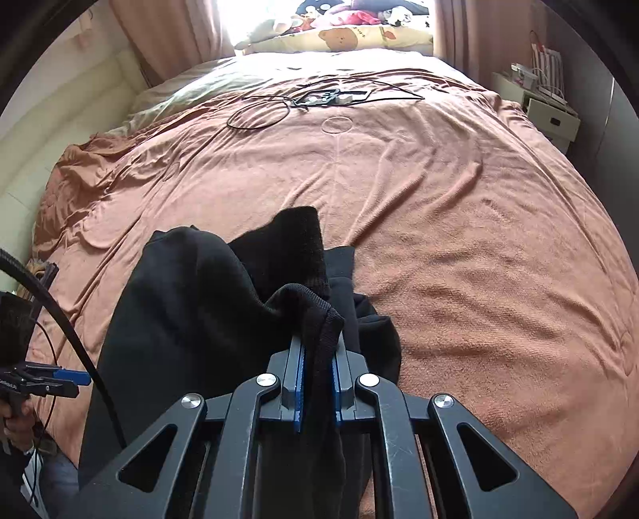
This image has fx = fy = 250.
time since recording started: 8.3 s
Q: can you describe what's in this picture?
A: a two-jawed gripper holds a piece of black fabric over a bed with a rumpled pinkish-brown cover, with cables lying on it and a small nightstand in the back.
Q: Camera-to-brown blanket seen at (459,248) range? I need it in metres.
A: Approximately 0.237 m.
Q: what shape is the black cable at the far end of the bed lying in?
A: loose loops
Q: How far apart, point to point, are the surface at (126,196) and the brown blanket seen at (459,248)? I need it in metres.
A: Just about 0.693 m.
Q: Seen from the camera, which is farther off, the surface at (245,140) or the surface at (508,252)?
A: That would be the surface at (245,140).
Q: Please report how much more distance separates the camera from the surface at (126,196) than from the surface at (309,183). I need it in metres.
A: 0.143 m more distance.
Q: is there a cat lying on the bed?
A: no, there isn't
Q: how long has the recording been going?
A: it's been going for 8.3 seconds.
